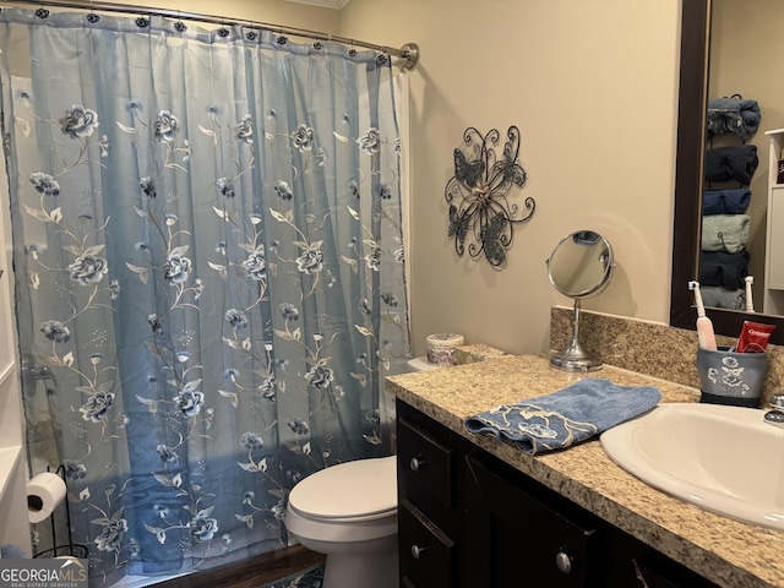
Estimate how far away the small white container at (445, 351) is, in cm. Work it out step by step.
Edge pixels: (426, 342), (464, 342)
Real size across the view ≈ 14.0 cm
Size in the image = 464 - 426 = 38 px
Focal length ≈ 530 px
Distance from the camera = focal length × real size / size in the image = 530 × 14.0 / 38 = 195.3 cm
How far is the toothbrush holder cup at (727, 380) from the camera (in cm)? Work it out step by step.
Edge pixels: (696, 368), (768, 368)
Real size across the view ≈ 14.1 cm
Size in the image = 768 - 696 = 72 px
Distance from the camera = focal length × real size / size in the image = 530 × 14.1 / 72 = 103.8 cm
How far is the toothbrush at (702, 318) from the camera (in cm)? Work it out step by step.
Edge pixels: (696, 280), (708, 350)
Real size across the view ≈ 14.7 cm
Size in the image = √((708 - 696)² + (350 - 280)²) = 71 px
Distance from the camera = focal length × real size / size in the image = 530 × 14.7 / 71 = 109.7 cm
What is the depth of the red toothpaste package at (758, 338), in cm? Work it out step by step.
Edge pixels: (736, 351), (775, 326)
Real size across the view ≈ 9.2 cm
Size in the image = √((775 - 736)² + (351 - 326)²) = 46 px
Distance from the camera = focal length × real size / size in the image = 530 × 9.2 / 46 = 106.0 cm
